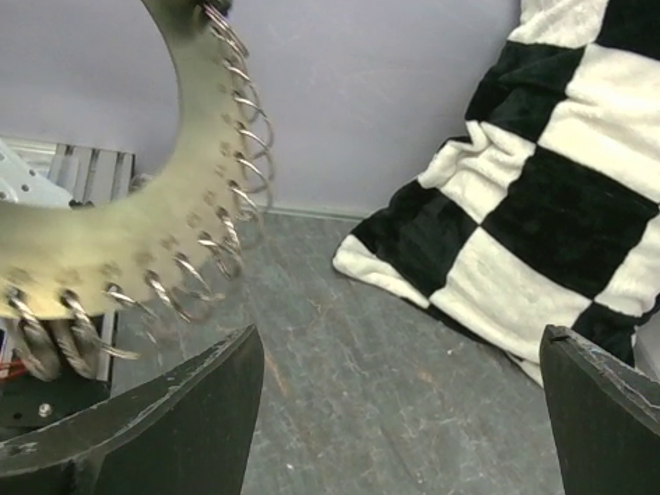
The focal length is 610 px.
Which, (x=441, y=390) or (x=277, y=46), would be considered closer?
(x=441, y=390)

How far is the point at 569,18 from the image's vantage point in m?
0.666

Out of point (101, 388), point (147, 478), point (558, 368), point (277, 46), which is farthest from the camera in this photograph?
point (277, 46)

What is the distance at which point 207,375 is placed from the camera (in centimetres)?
11.3

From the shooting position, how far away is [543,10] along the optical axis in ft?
2.315

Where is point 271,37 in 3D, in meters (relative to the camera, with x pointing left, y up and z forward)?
(0.067, 0.256, 0.762)

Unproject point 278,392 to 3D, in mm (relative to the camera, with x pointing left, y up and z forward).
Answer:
(51, -150, 629)

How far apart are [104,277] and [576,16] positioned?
66.1 cm

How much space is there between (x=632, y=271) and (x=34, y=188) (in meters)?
0.604

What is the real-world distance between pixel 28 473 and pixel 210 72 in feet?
0.491

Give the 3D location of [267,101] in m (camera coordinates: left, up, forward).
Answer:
(0.078, 0.191, 0.820)

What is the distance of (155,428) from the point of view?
9.1 centimetres

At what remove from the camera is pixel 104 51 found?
2.464 feet

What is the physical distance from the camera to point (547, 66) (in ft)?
2.230

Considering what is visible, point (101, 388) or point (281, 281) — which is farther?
point (281, 281)

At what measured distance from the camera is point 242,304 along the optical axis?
27.71 inches

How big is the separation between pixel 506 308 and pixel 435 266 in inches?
4.15

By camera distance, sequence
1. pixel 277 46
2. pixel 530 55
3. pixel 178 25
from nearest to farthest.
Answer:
1. pixel 178 25
2. pixel 530 55
3. pixel 277 46

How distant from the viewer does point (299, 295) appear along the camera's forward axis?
736 millimetres

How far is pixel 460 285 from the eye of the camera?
29.03 inches

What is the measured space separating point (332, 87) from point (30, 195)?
0.427 m

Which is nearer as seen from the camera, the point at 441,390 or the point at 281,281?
the point at 441,390

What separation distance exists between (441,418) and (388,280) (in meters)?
0.200
